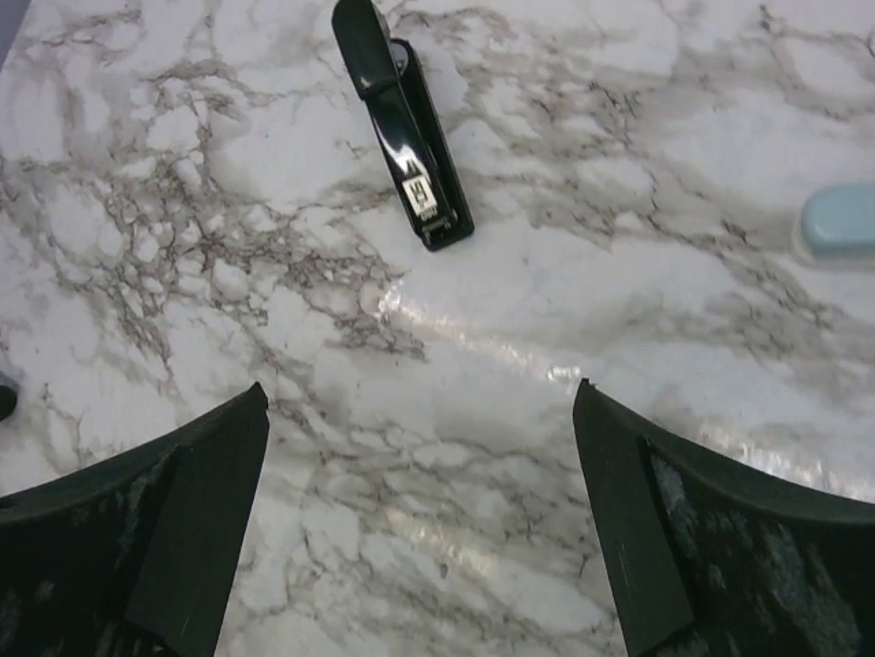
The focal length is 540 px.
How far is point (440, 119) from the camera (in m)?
0.343
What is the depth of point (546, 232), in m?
0.307
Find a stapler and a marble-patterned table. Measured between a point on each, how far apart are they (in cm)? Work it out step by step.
Stapler: pixel (401, 129), depth ≈ 29.9 cm
Marble-patterned table: pixel (574, 274), depth ≈ 29.8 cm
Difference across the image ≈ 12.6 cm
Depth difference = 29.9 − 29.8 = 0.1 cm
Straight-line distance = √(difference across the image² + depth difference²) = √(12.6² + 0.1²) = 12.6 cm
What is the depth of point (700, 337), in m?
0.270
